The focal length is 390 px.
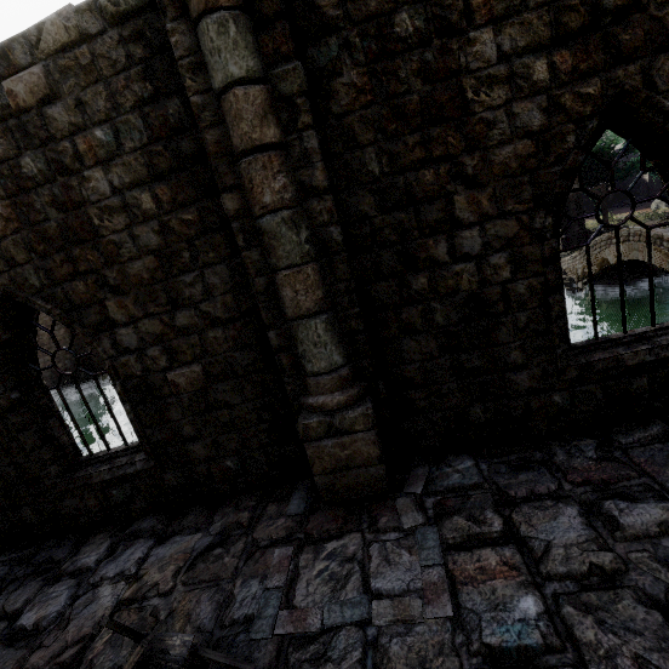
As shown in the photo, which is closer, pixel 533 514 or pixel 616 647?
pixel 616 647

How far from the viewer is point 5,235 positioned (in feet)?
17.4

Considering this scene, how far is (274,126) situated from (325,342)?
2564 mm

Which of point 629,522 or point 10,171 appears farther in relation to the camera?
point 10,171

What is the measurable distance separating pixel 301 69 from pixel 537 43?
2.65 m

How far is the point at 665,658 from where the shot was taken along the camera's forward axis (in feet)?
9.58

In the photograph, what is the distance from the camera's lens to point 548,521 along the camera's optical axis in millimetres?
4295

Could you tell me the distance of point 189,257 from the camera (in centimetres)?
530

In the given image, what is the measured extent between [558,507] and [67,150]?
7419 mm

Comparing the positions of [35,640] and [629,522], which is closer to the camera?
[629,522]

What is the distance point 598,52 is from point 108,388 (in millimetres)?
32256

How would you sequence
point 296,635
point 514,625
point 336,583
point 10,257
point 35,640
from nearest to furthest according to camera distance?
1. point 514,625
2. point 296,635
3. point 336,583
4. point 35,640
5. point 10,257

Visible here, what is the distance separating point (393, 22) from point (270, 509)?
6.50 meters

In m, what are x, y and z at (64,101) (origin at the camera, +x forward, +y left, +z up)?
(4.80, 3.38, 2.91)

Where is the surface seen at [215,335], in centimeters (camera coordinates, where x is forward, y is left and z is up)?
(561, 174, -1)

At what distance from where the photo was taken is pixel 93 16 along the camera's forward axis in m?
4.48

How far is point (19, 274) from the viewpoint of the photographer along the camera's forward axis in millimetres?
5467

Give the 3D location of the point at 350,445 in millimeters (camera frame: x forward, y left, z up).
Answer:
(5096, -211, -1461)

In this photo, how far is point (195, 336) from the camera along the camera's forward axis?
5.63 m

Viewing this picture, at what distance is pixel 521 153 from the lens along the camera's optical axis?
467 cm

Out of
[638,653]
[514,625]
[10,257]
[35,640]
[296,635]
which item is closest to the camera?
[638,653]

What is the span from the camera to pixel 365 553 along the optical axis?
4.52 m

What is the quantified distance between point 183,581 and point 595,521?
16.1ft
